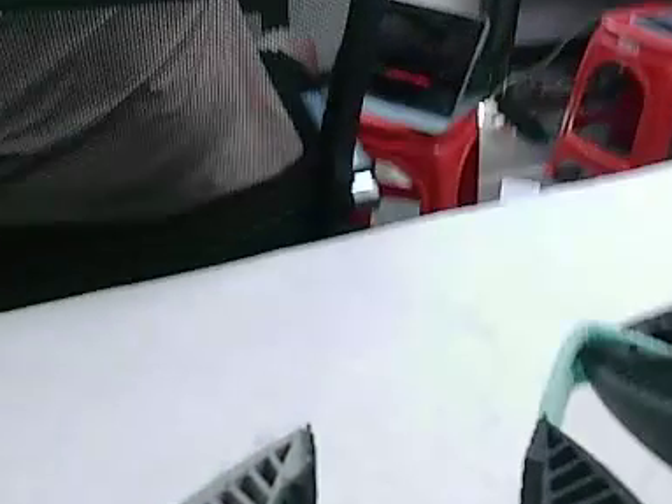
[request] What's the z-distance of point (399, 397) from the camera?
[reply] Around 16.8 inches.
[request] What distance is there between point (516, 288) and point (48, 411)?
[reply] roughly 11.2 inches
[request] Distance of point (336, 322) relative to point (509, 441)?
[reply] I get 5.2 inches.
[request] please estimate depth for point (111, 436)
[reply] About 16.4 inches from the camera.
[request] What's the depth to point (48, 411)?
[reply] The camera is 17.1 inches from point (48, 411).
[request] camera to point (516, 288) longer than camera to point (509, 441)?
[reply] Yep
